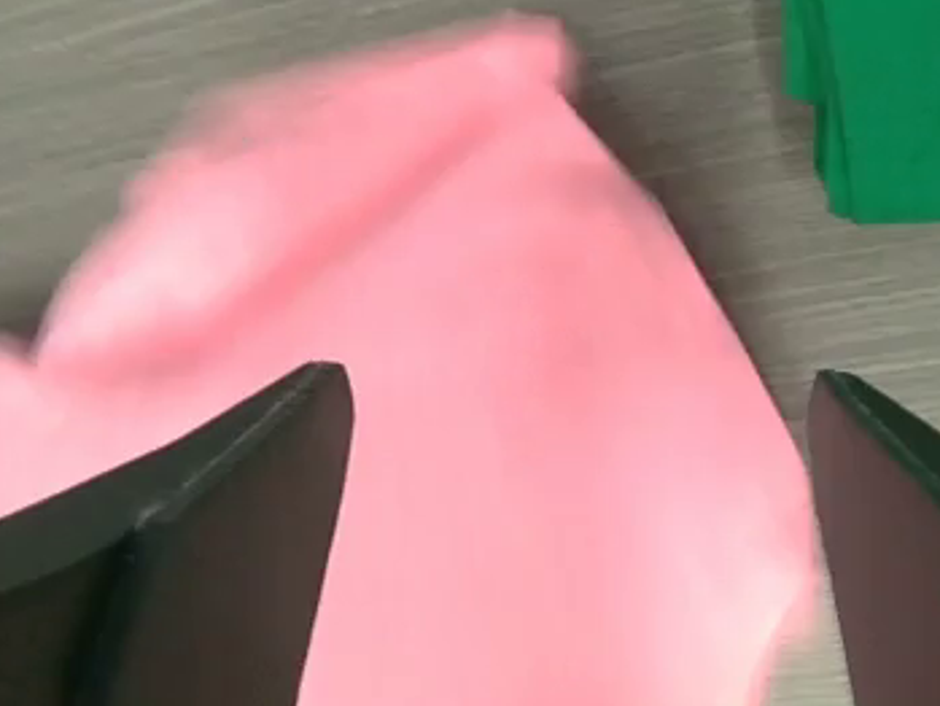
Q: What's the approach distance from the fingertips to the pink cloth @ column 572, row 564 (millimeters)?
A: 51 millimetres
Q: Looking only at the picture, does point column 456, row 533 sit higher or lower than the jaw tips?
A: lower
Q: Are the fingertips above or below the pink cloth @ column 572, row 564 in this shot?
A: above
